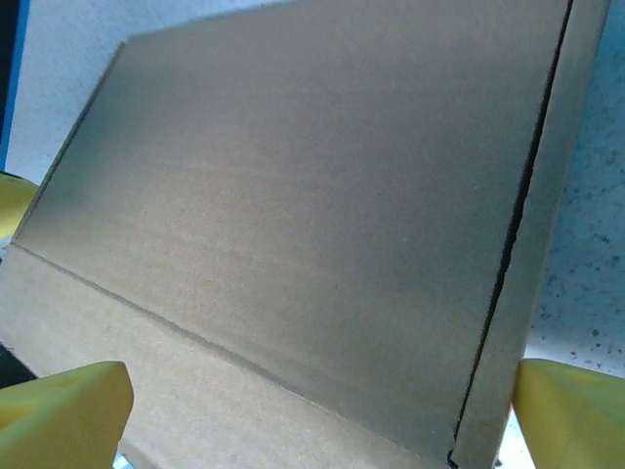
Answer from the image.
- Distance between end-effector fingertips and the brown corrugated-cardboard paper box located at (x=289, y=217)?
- 7.9 cm
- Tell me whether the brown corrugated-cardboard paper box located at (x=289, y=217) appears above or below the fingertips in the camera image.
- above
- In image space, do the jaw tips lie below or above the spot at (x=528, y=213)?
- below
